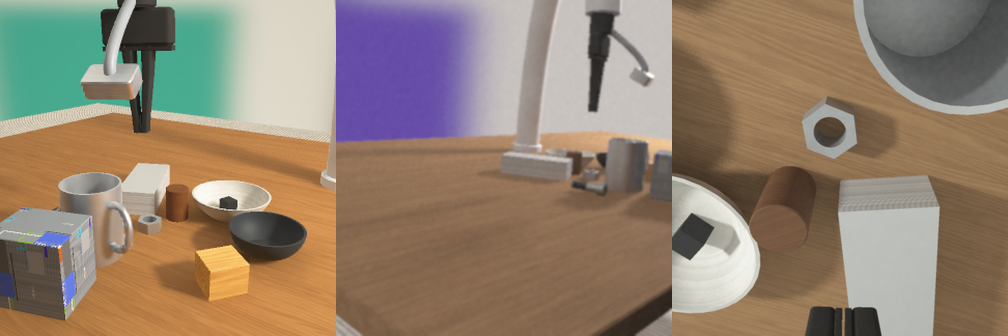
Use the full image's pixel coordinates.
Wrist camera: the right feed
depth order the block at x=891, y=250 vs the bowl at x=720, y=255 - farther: bowl
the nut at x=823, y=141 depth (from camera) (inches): 8.8
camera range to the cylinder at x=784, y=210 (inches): 7.8
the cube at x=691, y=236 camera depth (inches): 9.7
